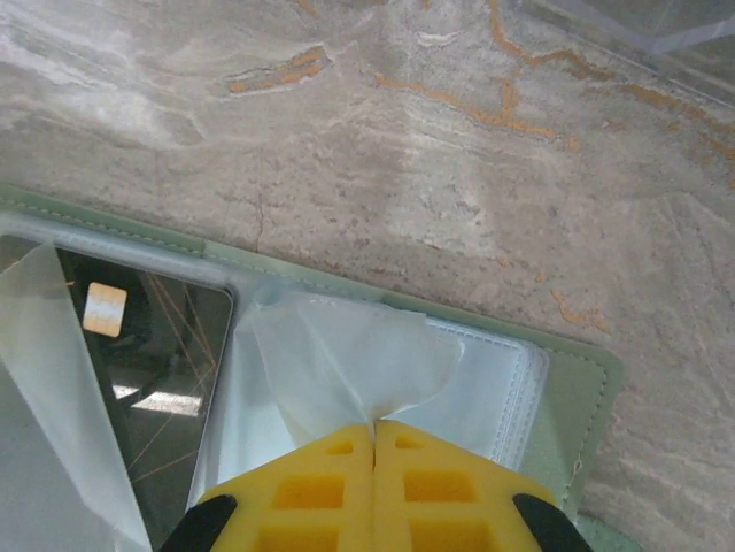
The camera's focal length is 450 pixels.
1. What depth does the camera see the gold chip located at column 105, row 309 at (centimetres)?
10 centimetres
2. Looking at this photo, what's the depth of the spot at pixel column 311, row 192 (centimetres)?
11 centimetres
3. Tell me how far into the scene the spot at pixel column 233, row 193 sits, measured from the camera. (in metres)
0.11 metres
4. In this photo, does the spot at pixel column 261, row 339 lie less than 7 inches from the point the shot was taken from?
yes
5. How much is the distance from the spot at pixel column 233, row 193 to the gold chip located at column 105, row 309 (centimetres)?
4 centimetres
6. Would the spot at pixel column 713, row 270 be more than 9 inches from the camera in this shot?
no
